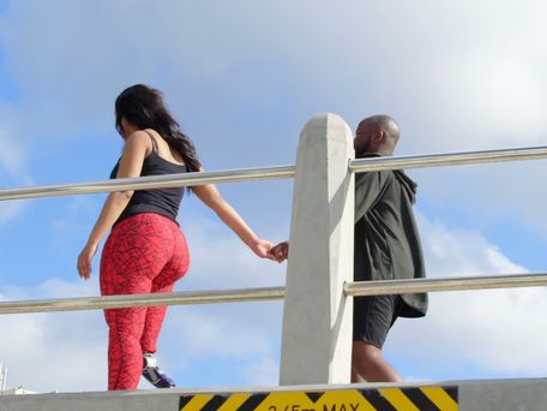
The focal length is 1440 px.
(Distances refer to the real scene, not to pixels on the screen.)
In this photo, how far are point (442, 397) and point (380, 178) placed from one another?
1.55 meters

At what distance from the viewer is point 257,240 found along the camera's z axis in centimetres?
719

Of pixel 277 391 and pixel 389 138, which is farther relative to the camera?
pixel 389 138

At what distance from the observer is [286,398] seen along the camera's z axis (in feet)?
18.1

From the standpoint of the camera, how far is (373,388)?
541cm

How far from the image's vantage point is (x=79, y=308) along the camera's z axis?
241 inches

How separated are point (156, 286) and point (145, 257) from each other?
25 centimetres

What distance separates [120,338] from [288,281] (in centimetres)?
102

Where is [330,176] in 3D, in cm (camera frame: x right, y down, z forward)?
(24, -12, 595)

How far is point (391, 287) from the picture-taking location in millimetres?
5726

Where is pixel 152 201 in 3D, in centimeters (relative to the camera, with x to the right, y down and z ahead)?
(-56, -2, 679)

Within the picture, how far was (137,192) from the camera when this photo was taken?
266 inches

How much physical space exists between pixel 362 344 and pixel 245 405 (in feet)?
3.41

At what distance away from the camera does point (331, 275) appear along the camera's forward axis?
19.0ft

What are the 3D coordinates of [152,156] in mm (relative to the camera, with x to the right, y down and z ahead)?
(-575, -233, 6931)

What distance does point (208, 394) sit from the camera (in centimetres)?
563

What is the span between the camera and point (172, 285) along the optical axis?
22.8ft

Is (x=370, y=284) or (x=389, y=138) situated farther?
(x=389, y=138)

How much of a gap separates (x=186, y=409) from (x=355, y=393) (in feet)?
2.23

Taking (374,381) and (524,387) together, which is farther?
(374,381)

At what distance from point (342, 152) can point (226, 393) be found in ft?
3.73
